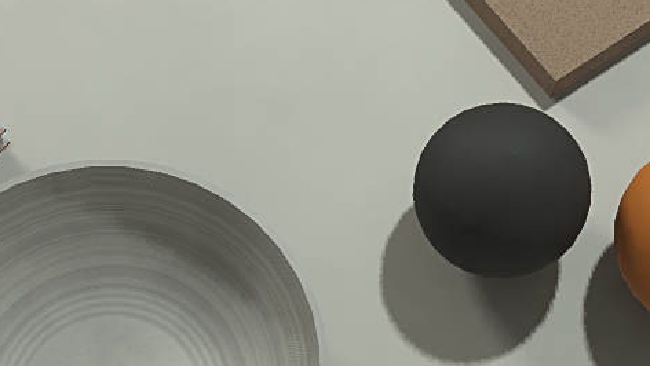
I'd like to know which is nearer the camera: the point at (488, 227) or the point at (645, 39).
point at (488, 227)
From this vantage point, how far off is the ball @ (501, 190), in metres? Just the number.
0.537
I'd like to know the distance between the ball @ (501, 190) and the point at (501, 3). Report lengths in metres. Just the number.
0.120
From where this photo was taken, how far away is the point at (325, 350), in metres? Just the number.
0.529
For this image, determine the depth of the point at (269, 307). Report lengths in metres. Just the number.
0.557
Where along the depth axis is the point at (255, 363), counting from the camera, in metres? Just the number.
0.559
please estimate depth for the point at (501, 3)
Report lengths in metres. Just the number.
0.628
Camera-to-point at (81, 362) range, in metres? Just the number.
0.567
